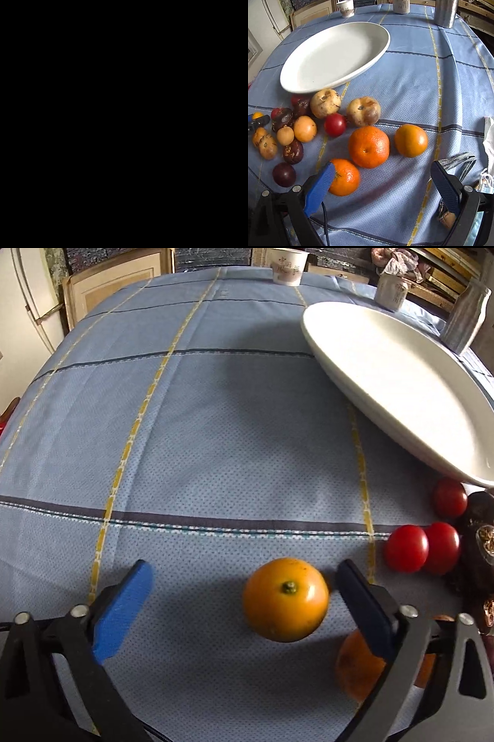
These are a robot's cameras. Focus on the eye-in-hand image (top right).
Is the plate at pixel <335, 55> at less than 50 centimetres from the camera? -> Yes
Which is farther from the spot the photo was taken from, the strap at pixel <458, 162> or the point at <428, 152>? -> point at <428, 152>
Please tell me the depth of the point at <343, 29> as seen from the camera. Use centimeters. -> 27.7
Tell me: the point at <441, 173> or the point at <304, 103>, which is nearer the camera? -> point at <441, 173>
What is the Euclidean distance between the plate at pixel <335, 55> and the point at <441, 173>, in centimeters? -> 28.6
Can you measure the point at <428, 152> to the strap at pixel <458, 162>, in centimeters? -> 4.2
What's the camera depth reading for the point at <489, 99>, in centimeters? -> 15.3
